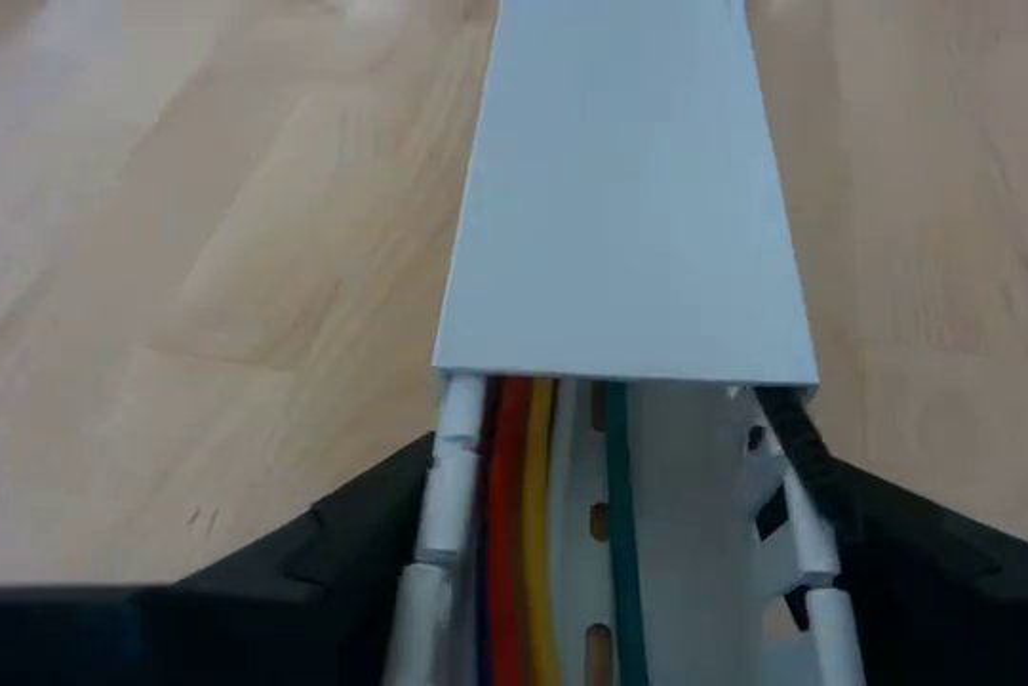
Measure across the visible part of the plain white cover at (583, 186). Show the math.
True size: about 5.1 cm
Edge pixels: (466, 183), (778, 192)
Size in pixels = sqrt((778 - 466)^2 + (192 - 183)^2) = 312 px
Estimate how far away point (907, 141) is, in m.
0.18
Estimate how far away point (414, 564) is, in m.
0.08
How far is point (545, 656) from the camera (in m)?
0.09
